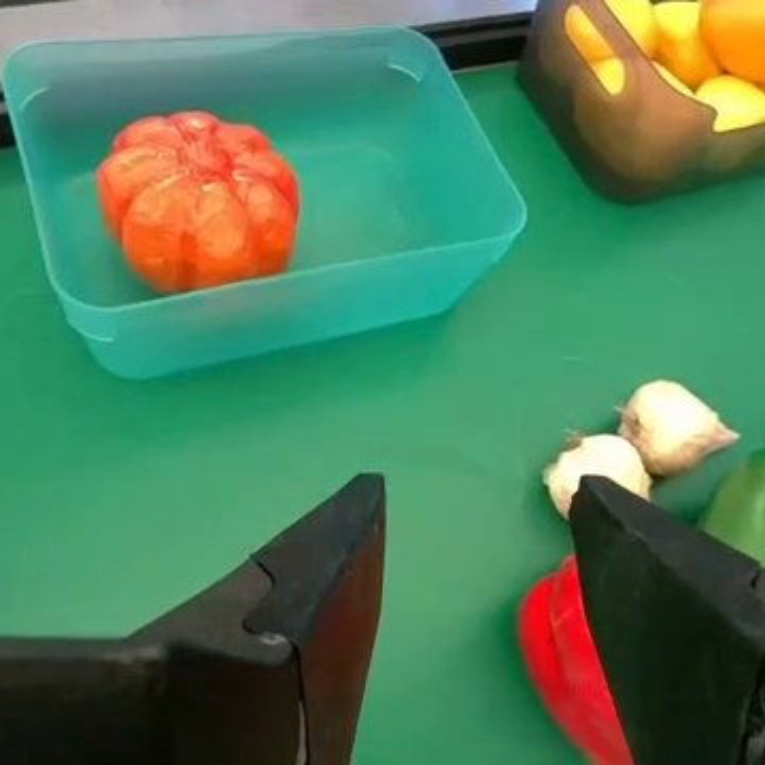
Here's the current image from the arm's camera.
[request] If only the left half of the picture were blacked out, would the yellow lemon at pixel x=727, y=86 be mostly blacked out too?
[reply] no
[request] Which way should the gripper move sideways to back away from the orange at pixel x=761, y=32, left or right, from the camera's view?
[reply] left
